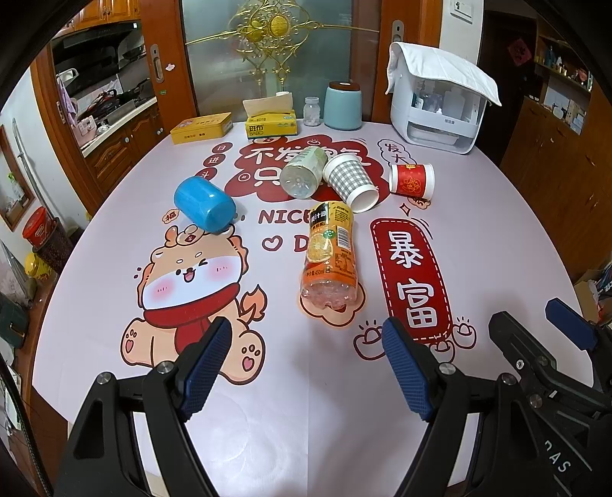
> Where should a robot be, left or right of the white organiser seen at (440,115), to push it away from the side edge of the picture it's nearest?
Right
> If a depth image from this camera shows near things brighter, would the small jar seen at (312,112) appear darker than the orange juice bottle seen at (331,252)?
Yes
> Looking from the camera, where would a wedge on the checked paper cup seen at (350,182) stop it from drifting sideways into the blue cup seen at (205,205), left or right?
Left
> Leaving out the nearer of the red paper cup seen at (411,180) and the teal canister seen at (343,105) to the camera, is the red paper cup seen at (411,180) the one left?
No
